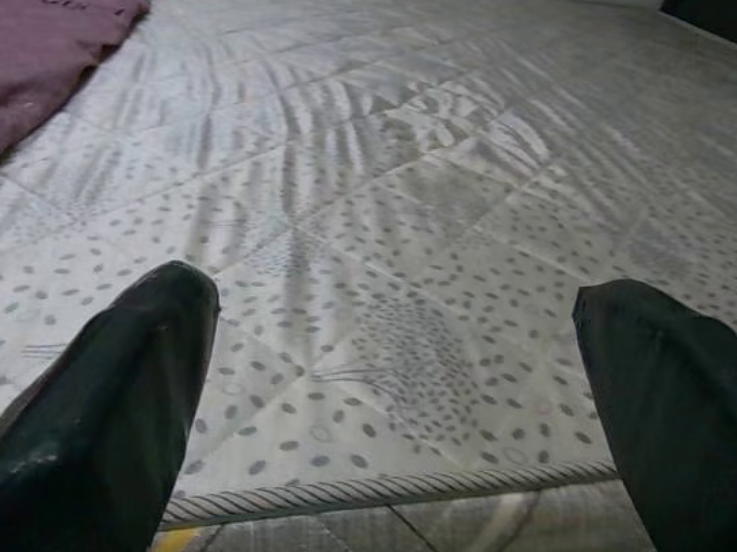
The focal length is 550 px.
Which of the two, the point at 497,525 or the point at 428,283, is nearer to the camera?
the point at 497,525

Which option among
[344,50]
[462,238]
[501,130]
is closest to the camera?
[462,238]

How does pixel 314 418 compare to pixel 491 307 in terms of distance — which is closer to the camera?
pixel 314 418

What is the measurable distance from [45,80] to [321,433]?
41.7 centimetres

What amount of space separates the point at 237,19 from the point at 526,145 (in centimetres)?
48.0

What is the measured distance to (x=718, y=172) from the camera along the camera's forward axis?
0.633 metres

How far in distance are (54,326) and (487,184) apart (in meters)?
0.367

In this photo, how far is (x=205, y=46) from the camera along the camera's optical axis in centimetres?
68.9

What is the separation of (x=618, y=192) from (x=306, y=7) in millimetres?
639

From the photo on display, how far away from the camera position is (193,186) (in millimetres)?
423

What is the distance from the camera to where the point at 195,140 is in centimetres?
48.3

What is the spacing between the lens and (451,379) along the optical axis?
30.7 cm

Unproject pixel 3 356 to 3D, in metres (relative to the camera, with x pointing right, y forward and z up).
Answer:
(-0.180, 0.268, -0.040)

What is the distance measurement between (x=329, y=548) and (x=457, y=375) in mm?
117

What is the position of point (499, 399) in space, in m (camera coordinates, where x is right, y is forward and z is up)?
(0.071, 0.302, -0.067)

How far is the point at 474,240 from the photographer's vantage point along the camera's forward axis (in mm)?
427

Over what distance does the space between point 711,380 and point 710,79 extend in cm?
117.0

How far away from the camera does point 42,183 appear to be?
391 millimetres

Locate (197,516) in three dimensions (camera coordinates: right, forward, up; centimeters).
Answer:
(-7.0, 22.5, -9.8)

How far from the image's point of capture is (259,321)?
318 mm

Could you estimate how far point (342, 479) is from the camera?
24.8 centimetres

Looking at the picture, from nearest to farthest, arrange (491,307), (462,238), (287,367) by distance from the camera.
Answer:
(287,367) < (491,307) < (462,238)

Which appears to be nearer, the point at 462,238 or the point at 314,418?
the point at 314,418
